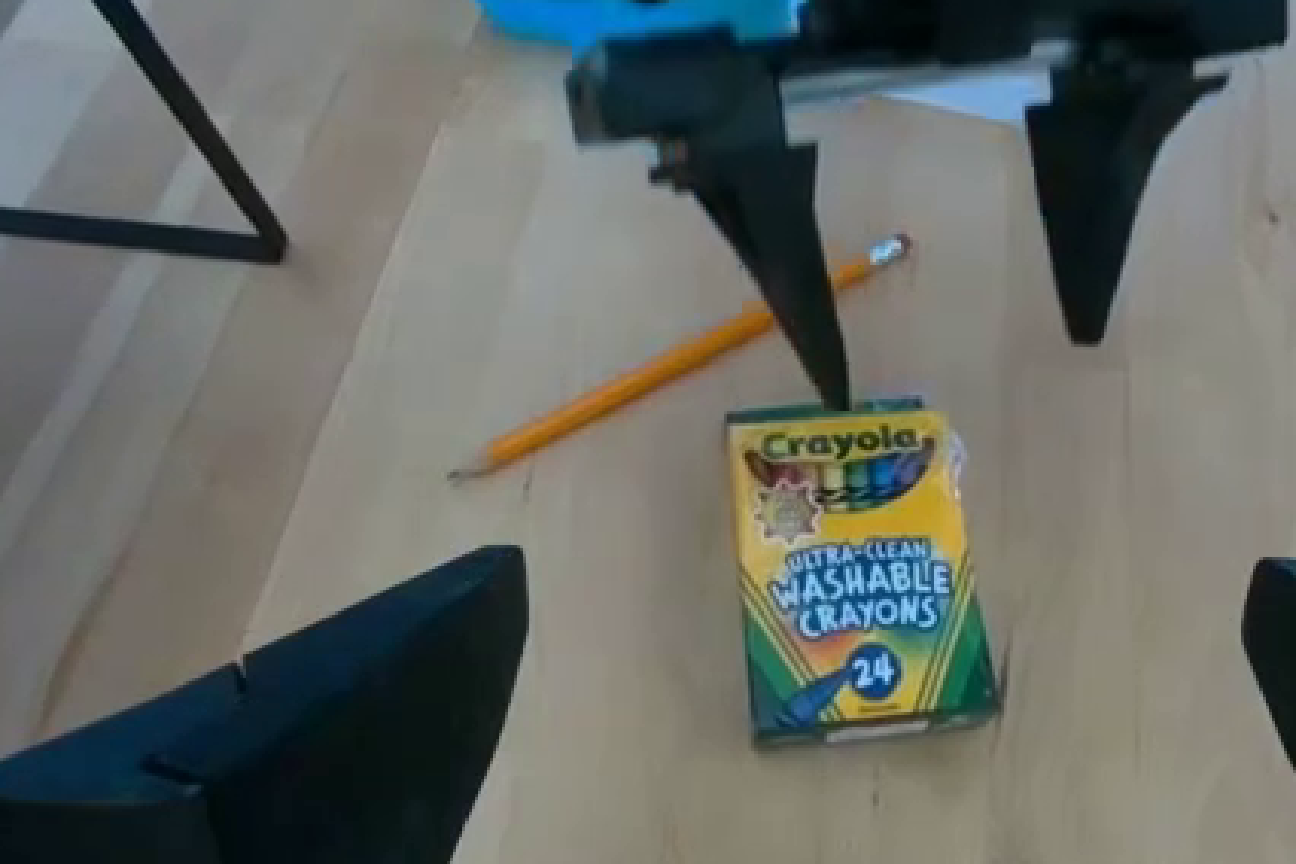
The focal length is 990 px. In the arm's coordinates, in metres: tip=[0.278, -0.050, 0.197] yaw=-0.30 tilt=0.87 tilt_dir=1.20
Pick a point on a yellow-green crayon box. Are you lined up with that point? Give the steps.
Yellow-green crayon box: pixel (856, 570)
Spot straight below the gripper: (779, 846)
Gap right in the picture ≈ 0.020 m
Gap up in the picture ≈ 0.073 m
Picture right, in the arm's axes = (cos(yaw), sin(yaw)) = (cos(-0.30), sin(-0.30)) = (0.955, -0.296)
Picture up, in the arm's axes = (-sin(yaw), cos(yaw)) = (0.296, 0.955)
Move = gap right * picture right + gap up * picture up = 0.020 * (0.955, -0.296) + 0.073 * (0.296, 0.955) = (0.041, 0.064) m
New position = tip + move = (0.278, -0.050) + (0.041, 0.064) = (0.319, 0.014) m
Distance to move = sqrt(0.041^2 + 0.064^2) = 0.076 m
Lined up (within 0.02 m)? 0.076 >= 0.02, so no
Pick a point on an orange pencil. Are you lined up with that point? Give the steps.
Orange pencil: pixel (734, 333)
Spot straight below the gripper: (779, 846)
Gap right in the picture ≈ -0.018 m
Gap up in the picture ≈ 0.173 m
Picture right, in the arm's axes = (cos(yaw), sin(yaw)) = (cos(-0.30), sin(-0.30)) = (0.955, -0.296)
Picture up, in the arm's axes = (-sin(yaw), cos(yaw)) = (0.296, 0.955)
Move = gap right * picture right + gap up * picture up = -0.018 * (0.955, -0.296) + 0.173 * (0.296, 0.955) = (0.034, 0.171) m
New position = tip + move = (0.278, -0.050) + (0.034, 0.171) = (0.312, 0.121) m
Distance to move = sqrt(0.034^2 + 0.171^2) = 0.174 m
Lined up (within 0.02 m)? 0.174 >= 0.02, so no
